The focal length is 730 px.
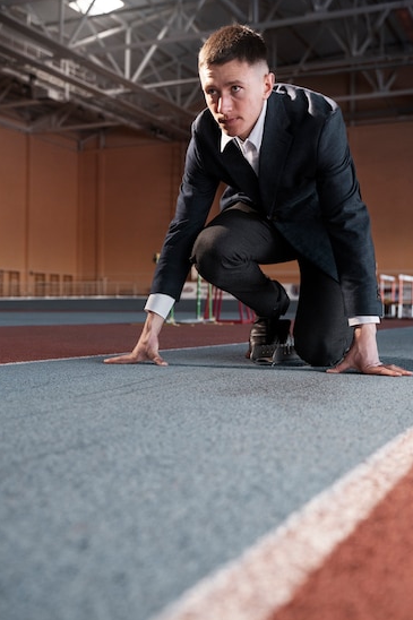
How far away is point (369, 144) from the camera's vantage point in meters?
21.0

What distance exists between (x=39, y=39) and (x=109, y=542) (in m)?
13.9

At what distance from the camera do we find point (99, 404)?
1.76m

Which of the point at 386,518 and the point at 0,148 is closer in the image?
the point at 386,518

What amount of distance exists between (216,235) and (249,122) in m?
0.54

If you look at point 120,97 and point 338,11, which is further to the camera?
point 120,97

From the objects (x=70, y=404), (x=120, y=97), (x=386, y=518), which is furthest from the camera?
(x=120, y=97)

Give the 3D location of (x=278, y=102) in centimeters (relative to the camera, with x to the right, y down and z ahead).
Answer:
(26, -74, 257)

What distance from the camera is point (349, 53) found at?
1553 cm

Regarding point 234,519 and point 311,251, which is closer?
point 234,519

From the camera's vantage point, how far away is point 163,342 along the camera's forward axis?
5.05 metres

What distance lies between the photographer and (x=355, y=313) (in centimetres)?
250

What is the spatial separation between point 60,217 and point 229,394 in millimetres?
22879

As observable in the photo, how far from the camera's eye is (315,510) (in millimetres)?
938

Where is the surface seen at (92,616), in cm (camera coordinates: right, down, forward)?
(-10, 27, 63)

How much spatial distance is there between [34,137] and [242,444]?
76.3 ft

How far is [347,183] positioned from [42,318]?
26.4 feet

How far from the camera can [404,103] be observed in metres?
20.6

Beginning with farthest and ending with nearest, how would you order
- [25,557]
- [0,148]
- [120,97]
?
[0,148]
[120,97]
[25,557]

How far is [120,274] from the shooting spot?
79.3 ft

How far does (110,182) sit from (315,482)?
2410cm

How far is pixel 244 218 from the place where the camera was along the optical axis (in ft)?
9.86

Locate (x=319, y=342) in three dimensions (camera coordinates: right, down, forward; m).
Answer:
(0.46, 0.13, 2.97)
